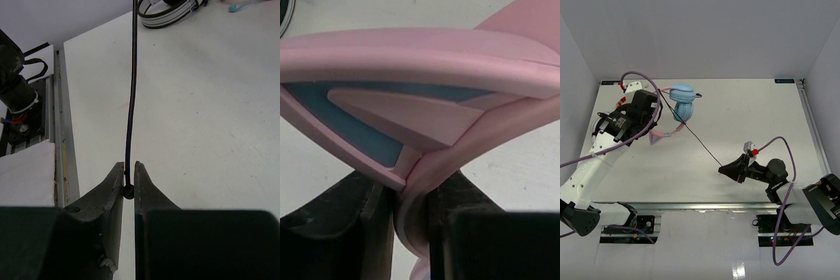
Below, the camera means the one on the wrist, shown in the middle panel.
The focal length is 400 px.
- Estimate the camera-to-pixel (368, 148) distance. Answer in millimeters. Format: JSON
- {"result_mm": 88}
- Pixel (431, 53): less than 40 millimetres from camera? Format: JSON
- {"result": false}
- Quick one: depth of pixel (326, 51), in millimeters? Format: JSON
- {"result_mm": 67}
